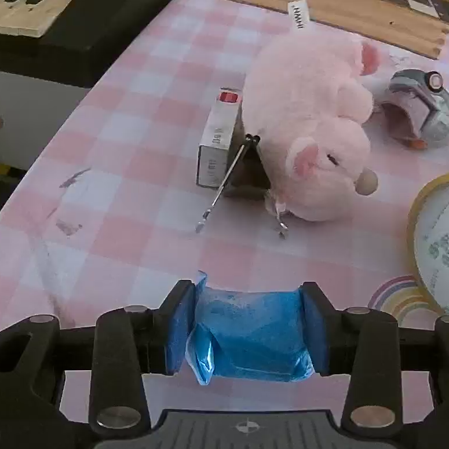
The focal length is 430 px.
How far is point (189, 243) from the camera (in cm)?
21.2
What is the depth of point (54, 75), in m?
0.320
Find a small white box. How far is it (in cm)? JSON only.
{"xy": [216, 146], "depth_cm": 21.9}
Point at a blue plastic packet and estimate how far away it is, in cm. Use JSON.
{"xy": [252, 339], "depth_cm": 11.5}
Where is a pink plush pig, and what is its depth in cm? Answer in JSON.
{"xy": [312, 127], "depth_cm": 20.6}
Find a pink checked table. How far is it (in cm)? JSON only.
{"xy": [122, 127], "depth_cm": 26.1}
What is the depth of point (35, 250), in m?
0.192
